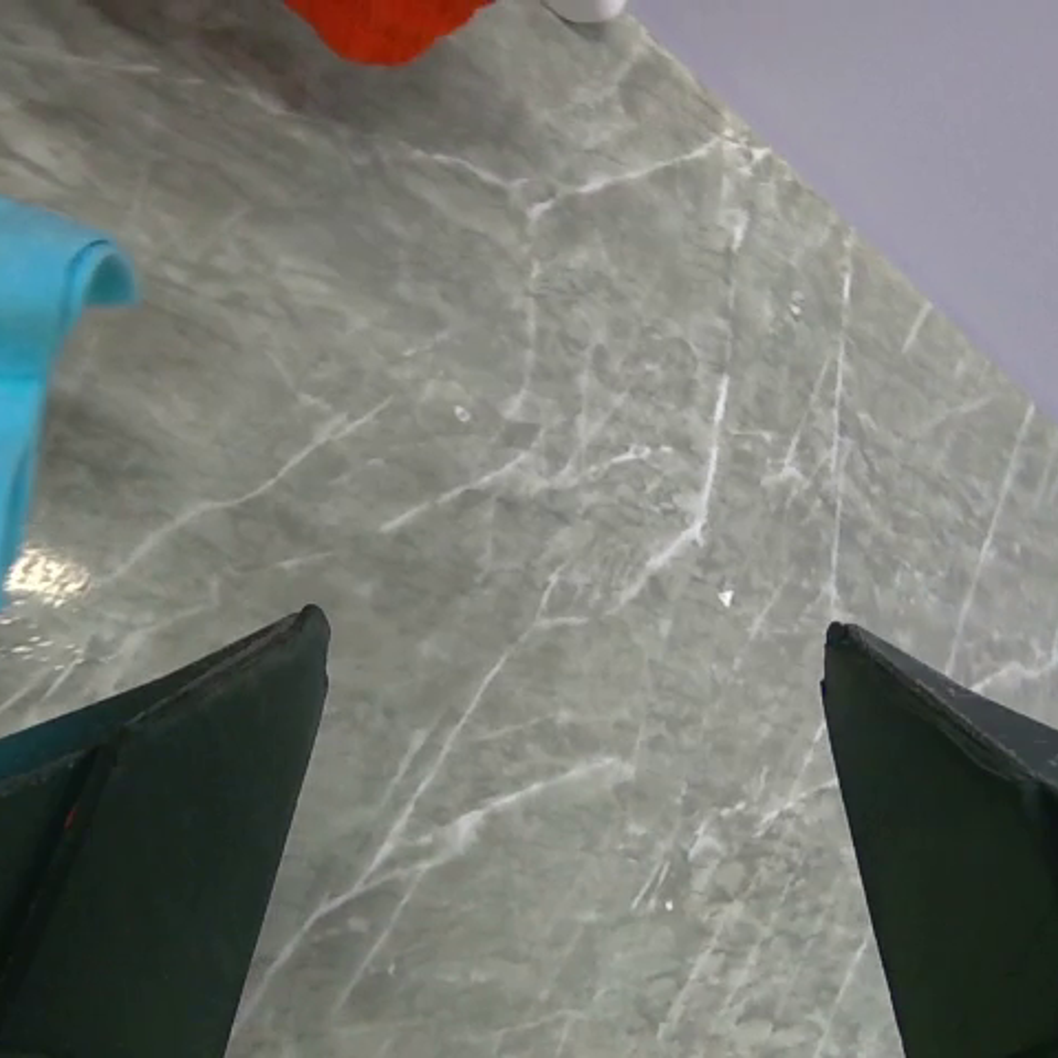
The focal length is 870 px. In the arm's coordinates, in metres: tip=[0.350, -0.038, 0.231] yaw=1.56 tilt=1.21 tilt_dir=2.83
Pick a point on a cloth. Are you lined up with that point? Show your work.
Cloth: pixel (5, 274)
Going straight down, the gripper lands at: (235, 681)
Gap right in the picture ≈ -0.089 m
Gap up in the picture ≈ 0.085 m
Picture right, in the arm's axes = (cos(yaw), sin(yaw)) = (cos(1.56), sin(1.56)) = (0.011, 1.000)
Picture up, in the arm's axes = (-sin(yaw), cos(yaw)) = (-1.000, 0.011)
Move = gap right × picture right + gap up × picture up = -0.089 × (0.011, 1.000) + 0.085 × (-1.000, 0.011) = (-0.086, -0.088) m
New position = tip + move = (0.350, -0.038) + (-0.086, -0.088) = (0.264, -0.126) m
Length of the move = √((-0.086)² + (-0.088)²) = 0.123 m
Lined up (within 0.02 m)? 0.123 ≥ 0.02, so no
